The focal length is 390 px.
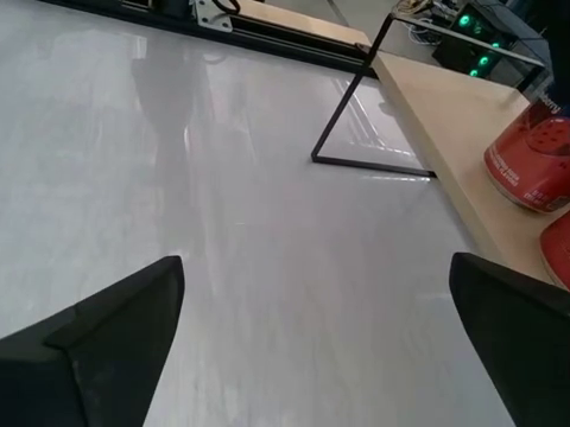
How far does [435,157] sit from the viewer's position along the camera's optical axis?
0.287 meters

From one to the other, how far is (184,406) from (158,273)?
0.199m

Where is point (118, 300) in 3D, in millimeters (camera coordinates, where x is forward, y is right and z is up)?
(76, -33, -17)

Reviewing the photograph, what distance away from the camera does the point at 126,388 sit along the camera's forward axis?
0.076m

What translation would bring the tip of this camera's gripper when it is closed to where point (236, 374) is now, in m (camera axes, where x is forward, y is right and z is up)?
(0.168, -0.044, -0.098)

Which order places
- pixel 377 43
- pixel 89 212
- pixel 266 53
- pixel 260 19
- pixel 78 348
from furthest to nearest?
pixel 260 19
pixel 266 53
pixel 377 43
pixel 89 212
pixel 78 348

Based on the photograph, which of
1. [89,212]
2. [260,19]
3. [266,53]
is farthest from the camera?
[260,19]

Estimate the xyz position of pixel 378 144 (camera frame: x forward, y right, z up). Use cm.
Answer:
(54.2, 13.0, 9.8)

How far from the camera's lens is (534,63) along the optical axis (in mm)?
404

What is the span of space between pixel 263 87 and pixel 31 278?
37.5 cm

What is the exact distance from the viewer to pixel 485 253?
0.805 ft

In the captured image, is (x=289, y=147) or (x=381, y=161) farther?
(x=381, y=161)

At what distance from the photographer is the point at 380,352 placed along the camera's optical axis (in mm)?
331

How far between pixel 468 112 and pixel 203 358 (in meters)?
0.308

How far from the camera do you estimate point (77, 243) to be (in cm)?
29.5

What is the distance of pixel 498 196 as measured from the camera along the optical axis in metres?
0.269

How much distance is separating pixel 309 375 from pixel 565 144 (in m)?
0.234

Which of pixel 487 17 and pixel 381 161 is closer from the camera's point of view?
pixel 381 161

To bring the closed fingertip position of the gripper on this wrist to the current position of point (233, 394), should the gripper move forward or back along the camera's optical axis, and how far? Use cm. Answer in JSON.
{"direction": "forward", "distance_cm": 15.8}

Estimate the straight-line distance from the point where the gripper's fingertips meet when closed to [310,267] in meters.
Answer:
0.255

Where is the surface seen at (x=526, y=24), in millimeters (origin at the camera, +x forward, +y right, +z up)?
(2818, 1776, 1393)

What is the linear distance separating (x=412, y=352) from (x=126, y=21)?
1.748 feet

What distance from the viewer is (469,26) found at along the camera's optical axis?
3008 mm

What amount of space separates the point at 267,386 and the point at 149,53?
16.63 inches

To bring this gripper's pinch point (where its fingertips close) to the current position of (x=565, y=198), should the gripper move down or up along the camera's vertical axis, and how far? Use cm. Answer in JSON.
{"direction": "up", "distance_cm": 2.7}

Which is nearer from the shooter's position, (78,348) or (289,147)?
(78,348)

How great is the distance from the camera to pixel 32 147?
33.6 cm
